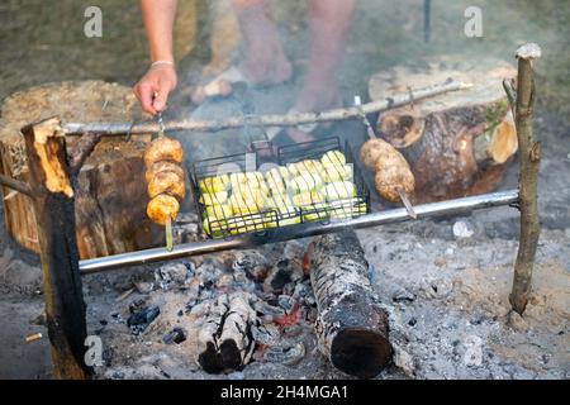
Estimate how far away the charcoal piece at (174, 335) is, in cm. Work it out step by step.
Endpoints: (162, 337), (186, 337)
True size ≈ 14.2 cm
Apparent size = 186 − 162 = 24 px
Focal length ≈ 690 px
Depth = focal length × true size / apparent size = 690 × 14.2 / 24 = 408.2 cm
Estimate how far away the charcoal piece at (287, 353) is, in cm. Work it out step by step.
Endpoints: (263, 358), (306, 352)
True size ≈ 25.3 cm
Apparent size = √((306 − 263)² + (358 − 352)²) = 43 px
Depth = focal length × true size / apparent size = 690 × 25.3 / 43 = 406.0 cm
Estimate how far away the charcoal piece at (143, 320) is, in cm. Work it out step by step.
Endpoints: (157, 305), (131, 332)
True size ≈ 23.4 cm
Apparent size = √((157 − 131)² + (332 − 305)²) = 37 px
Depth = focal length × true size / apparent size = 690 × 23.4 / 37 = 436.4 cm
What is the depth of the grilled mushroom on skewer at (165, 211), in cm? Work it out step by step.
Endpoints: (146, 209), (179, 209)
True size ≈ 19.5 cm
Apparent size = 179 − 146 = 33 px
Depth = focal length × true size / apparent size = 690 × 19.5 / 33 = 407.7 cm
